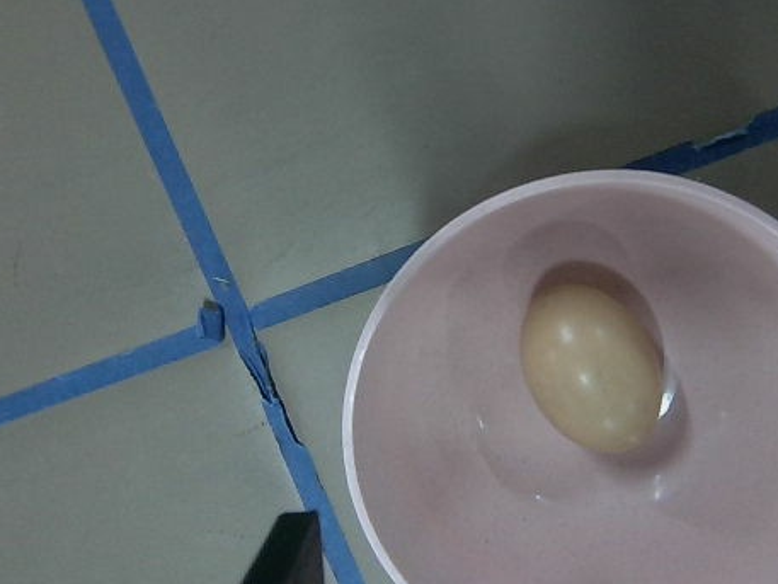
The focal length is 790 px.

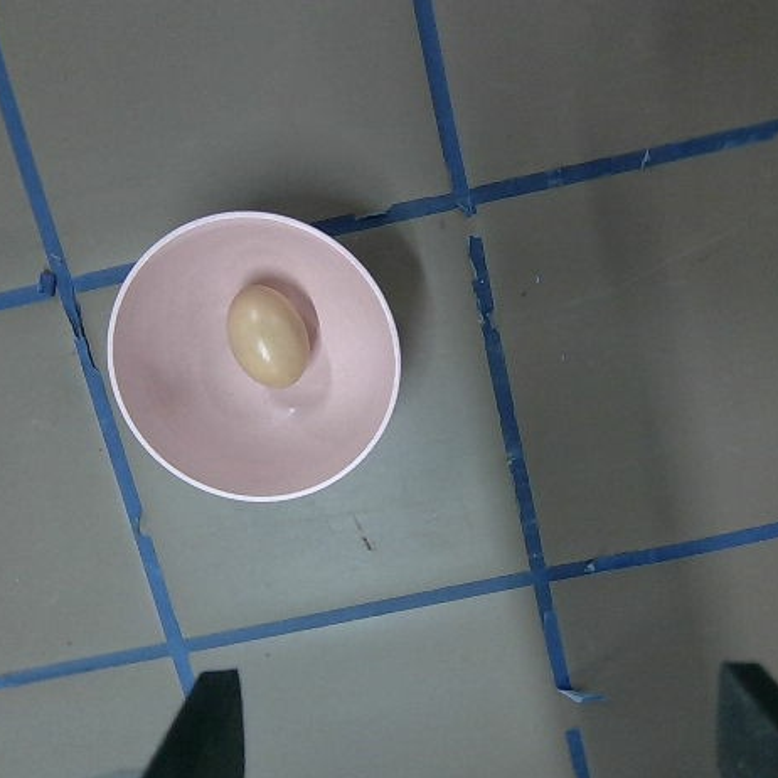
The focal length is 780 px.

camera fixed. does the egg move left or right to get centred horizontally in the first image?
Left
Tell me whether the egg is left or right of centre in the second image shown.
Left
